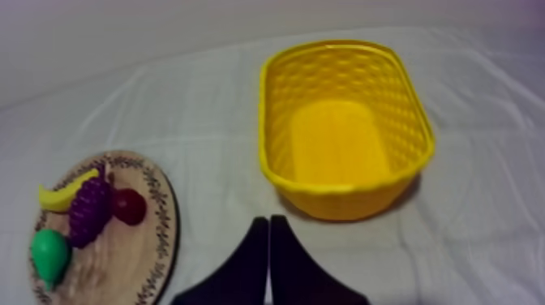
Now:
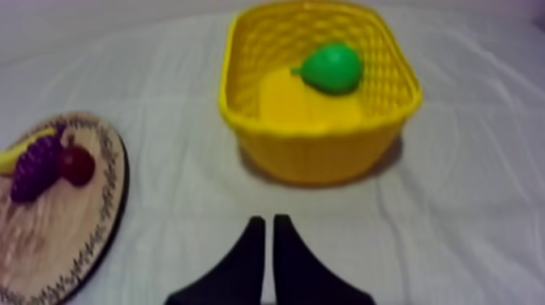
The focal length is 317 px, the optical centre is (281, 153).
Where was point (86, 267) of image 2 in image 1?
[150, 299]
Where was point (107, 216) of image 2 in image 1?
[165, 255]
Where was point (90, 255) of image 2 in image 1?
[153, 289]
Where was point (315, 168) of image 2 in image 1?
[344, 211]
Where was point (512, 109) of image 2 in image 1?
[524, 131]
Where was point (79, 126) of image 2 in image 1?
[125, 166]
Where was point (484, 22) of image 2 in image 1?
[500, 34]
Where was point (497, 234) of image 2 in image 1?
[502, 256]
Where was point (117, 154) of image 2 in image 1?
[166, 195]
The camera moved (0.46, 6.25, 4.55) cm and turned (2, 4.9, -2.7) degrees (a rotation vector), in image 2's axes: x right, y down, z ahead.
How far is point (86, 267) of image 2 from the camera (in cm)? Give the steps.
Match in image 1: (150, 299)
Lens distortion: too large to triangulate
Depth ≈ 26.9 cm
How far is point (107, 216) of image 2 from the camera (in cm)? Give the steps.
Match in image 1: (165, 255)
Lens distortion: too large to triangulate
Depth ≈ 30.3 cm
